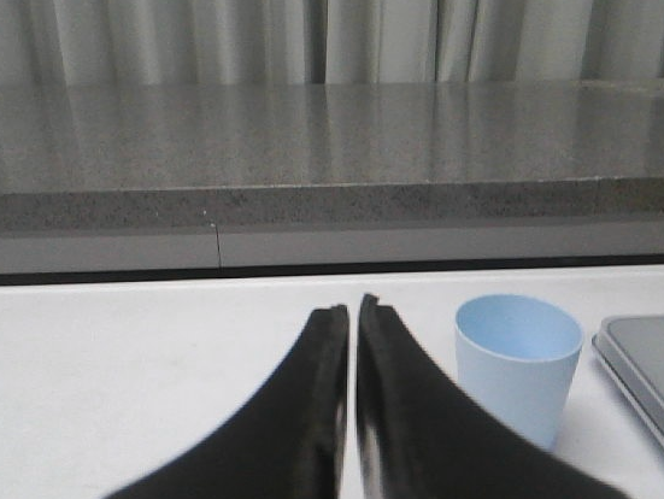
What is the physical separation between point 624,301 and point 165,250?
438mm

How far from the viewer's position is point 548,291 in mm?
562

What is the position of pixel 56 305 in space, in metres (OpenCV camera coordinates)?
(-0.251, 0.050, 0.557)

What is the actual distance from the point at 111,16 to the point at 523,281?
89.7 centimetres

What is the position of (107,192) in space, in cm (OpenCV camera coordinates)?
(-20.8, -5.4, 55.7)

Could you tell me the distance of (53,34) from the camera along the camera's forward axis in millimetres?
1074

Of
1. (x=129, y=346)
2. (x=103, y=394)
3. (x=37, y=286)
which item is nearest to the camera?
(x=103, y=394)

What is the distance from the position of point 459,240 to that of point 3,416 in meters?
0.41

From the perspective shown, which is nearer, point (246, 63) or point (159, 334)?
point (159, 334)

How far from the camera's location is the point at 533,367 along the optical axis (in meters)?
0.33

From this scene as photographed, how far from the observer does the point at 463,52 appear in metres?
1.11

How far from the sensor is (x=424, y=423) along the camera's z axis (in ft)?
0.24

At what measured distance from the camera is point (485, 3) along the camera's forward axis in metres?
1.07

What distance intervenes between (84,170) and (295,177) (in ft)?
0.72

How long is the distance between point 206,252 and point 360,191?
16.7 centimetres

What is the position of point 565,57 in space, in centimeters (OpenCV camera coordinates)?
(45.9, -37.7, 113.0)

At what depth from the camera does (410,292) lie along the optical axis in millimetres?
565

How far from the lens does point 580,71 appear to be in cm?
114.1

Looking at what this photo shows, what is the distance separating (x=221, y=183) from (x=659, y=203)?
1.409 ft

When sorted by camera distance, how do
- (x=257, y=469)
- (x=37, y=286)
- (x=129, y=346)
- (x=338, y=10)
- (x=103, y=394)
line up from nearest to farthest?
(x=257, y=469) < (x=103, y=394) < (x=129, y=346) < (x=37, y=286) < (x=338, y=10)

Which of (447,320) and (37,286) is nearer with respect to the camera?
(447,320)

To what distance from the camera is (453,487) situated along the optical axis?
0.06 meters

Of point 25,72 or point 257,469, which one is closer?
point 257,469
